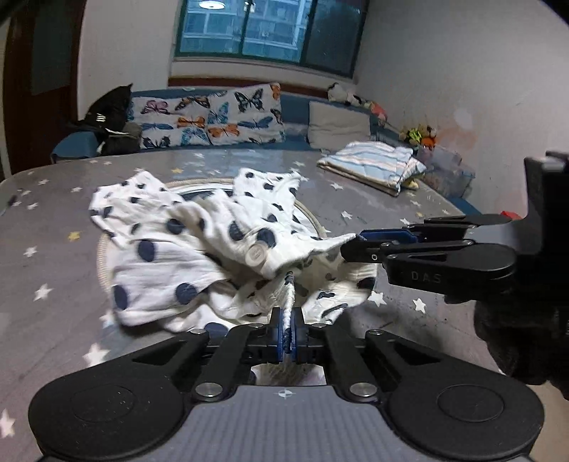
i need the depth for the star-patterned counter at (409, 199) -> 567 millimetres
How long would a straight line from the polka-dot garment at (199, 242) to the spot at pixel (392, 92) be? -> 2765 millimetres
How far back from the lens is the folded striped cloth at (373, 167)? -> 580 millimetres
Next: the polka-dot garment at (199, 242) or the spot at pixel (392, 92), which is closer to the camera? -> the polka-dot garment at (199, 242)
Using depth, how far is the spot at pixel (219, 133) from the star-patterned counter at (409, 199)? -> 1565 millimetres
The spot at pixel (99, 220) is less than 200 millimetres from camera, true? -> nope
